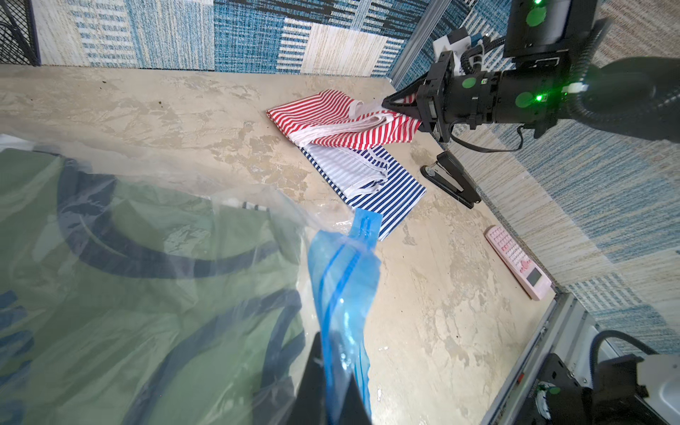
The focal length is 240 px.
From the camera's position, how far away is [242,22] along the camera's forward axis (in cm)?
45.3

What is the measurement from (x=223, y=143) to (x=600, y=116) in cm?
46.7

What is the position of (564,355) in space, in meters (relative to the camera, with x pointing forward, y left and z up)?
(0.445, -0.443, -0.263)

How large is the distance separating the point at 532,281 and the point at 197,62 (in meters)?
0.794

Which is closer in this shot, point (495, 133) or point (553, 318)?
point (553, 318)

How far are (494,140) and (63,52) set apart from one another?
2.814 feet

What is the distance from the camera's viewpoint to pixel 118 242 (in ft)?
0.817

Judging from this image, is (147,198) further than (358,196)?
No

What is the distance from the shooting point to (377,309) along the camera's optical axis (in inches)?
13.83

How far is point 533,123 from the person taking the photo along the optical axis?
27.7 cm

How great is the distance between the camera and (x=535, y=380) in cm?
39.2

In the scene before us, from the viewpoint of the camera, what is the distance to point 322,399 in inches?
2.52

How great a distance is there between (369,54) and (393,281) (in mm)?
579

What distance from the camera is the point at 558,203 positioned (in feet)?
1.756

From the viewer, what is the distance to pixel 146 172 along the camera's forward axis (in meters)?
0.320

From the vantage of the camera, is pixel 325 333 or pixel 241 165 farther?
pixel 241 165

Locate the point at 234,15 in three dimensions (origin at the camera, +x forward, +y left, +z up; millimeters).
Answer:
(438, 173, 330)
